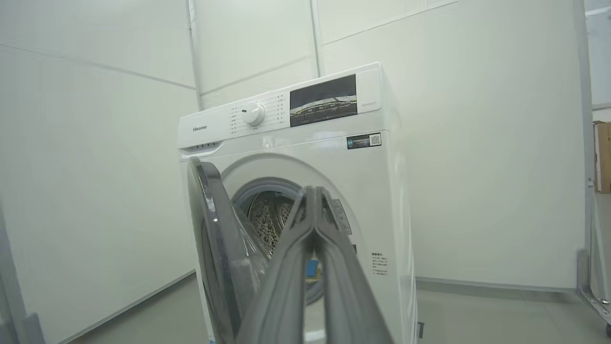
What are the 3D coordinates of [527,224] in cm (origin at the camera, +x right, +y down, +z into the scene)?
(83.5, 13.6, 84.4)

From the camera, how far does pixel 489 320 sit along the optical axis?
2.860 feet

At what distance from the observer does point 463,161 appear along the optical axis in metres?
0.93

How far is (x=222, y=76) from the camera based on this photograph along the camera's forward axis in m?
1.39

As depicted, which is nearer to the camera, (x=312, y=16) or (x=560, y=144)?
(x=560, y=144)

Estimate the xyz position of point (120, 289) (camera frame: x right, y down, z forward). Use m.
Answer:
(-0.815, 0.450, 1.020)

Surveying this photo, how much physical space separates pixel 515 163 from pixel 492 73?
1.143ft

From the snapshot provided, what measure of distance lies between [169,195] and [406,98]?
1250mm

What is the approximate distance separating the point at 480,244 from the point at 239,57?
149.3cm

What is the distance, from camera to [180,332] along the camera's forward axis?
104.6 cm

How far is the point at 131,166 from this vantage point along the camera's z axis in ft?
3.63

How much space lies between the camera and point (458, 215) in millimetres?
949

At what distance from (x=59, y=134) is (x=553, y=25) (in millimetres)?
1818

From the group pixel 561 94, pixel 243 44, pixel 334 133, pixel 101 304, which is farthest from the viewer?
pixel 243 44

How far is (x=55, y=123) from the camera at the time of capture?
863 millimetres

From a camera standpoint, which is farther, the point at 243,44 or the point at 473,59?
the point at 243,44

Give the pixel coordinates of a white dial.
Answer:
[252, 113]

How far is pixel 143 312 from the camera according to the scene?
116.7 centimetres
